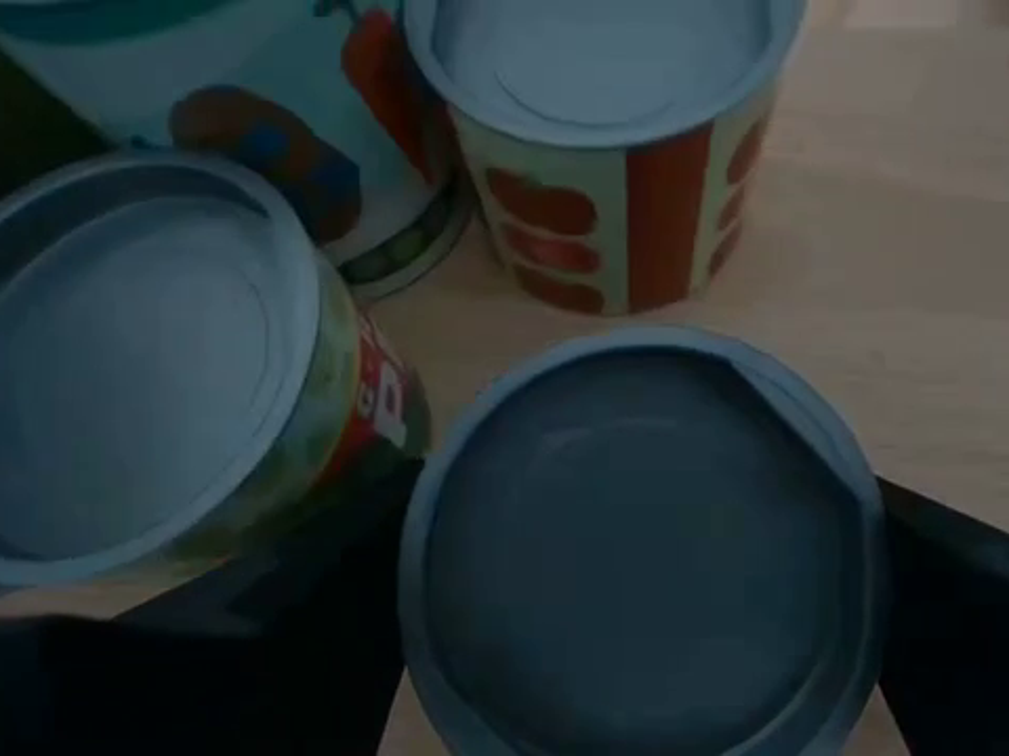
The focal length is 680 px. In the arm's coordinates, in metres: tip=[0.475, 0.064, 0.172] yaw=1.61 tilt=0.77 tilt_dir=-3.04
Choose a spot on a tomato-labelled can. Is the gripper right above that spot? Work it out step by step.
Tomato-labelled can: at (608, 127)
Where the gripper would land: (643, 502)
Error right in the image: about -0.004 m
Error up in the image: about 0.050 m
Image right, in the arm's axes = (cos(yaw), sin(yaw)) = (cos(1.61), sin(1.61)) = (-0.039, 0.999)
Image up, in the arm's axes = (-sin(yaw), cos(yaw)) = (-0.999, -0.039)
Move = error right * image right + error up * image up = -0.004 * (-0.039, 0.999) + 0.050 * (-0.999, -0.039) = (-0.050, -0.006) m
Goal = tip + move = (0.475, 0.064) + (-0.050, -0.006) = (0.425, 0.058) m
Length of the move = sqrt((-0.050)^2 + (-0.006)^2) = 0.050 m
Lined up (within 0.02 m)? 0.050 >= 0.02, so no
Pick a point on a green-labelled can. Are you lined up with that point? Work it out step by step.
Green-labelled can: at (114, 389)
Where the gripper would land: (643, 502)
Error right in the image: about -0.078 m
Error up in the image: about 0.013 m
Image right, in the arm's axes = (cos(yaw), sin(yaw)) = (cos(1.61), sin(1.61)) = (-0.039, 0.999)
Image up, in the arm's axes = (-sin(yaw), cos(yaw)) = (-0.999, -0.039)
Move = error right * image right + error up * image up = -0.078 * (-0.039, 0.999) + 0.013 * (-0.999, -0.039) = (-0.010, -0.078) m
Goal = tip + move = (0.475, 0.064) + (-0.010, -0.078) = (0.465, -0.014) m
Length of the move = sqrt((-0.010)^2 + (-0.078)^2) = 0.079 m
Lined up (within 0.02 m)? 0.079 >= 0.02, so no
